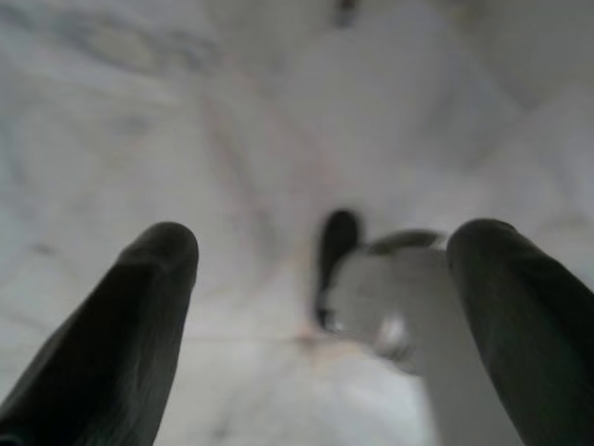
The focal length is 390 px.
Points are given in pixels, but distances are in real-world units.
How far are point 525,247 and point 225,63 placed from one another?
0.577 m

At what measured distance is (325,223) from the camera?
588mm

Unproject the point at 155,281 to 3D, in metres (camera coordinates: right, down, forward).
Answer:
(-0.027, 0.011, 0.073)

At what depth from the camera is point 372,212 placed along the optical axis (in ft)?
1.937

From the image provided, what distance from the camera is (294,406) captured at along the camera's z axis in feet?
1.957

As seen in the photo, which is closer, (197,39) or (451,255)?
(451,255)

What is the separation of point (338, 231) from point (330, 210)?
3.4cm

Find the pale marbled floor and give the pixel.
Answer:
[131, 106]

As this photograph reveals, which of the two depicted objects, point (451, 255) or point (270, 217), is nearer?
point (451, 255)

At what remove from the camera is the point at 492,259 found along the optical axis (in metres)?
0.084

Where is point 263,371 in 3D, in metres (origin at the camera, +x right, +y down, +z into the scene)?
(-0.051, 0.226, 0.593)

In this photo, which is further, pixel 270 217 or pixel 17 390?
pixel 270 217

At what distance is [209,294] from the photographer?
586 mm

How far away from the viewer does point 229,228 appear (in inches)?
22.99

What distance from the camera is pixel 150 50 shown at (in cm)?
58.0

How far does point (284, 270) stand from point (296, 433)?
253 mm

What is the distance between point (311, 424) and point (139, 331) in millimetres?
610

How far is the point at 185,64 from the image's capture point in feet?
1.905
